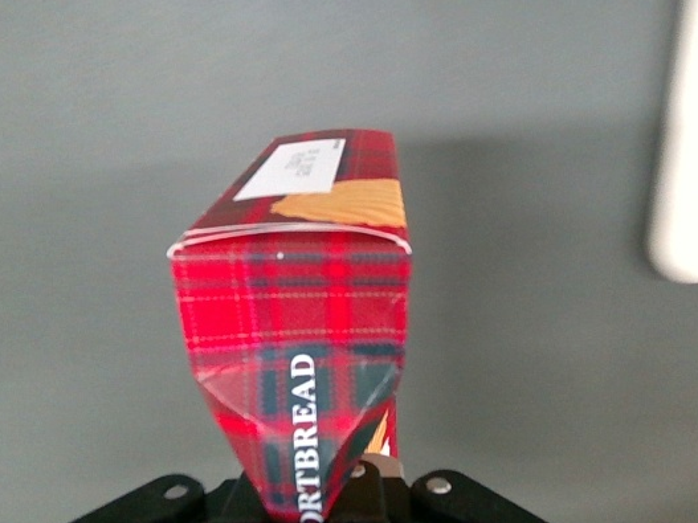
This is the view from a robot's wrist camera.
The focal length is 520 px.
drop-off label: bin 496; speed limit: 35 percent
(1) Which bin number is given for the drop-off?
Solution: The drop-off is bin 496.
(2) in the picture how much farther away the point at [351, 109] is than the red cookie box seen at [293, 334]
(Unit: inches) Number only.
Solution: 8.0
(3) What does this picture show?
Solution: It shows a red plaid package of shortbread at a black gripper, against a plain grey background.
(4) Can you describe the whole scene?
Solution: A red tartan shortbread box is held at the dark gripper at the bottom of the view, with a white label and a picture of a biscuit on its upper face. Behind it is a plain grey surface with a soft shadow to the right. Part of a pale, rounded object shows at the right edge.
